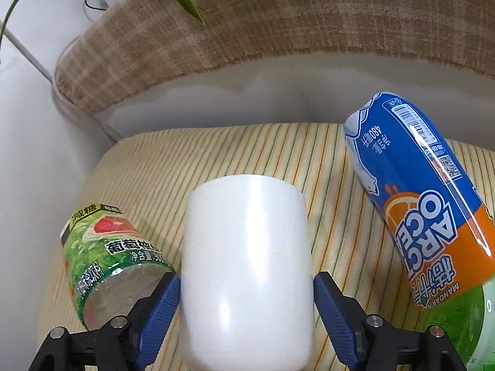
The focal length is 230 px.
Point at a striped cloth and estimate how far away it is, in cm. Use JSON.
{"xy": [150, 174], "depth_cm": 26.5}
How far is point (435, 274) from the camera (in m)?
0.076
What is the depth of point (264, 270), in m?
0.094
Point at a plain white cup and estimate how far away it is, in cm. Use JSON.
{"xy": [246, 274], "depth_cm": 9.3}
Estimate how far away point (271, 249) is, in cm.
9.9
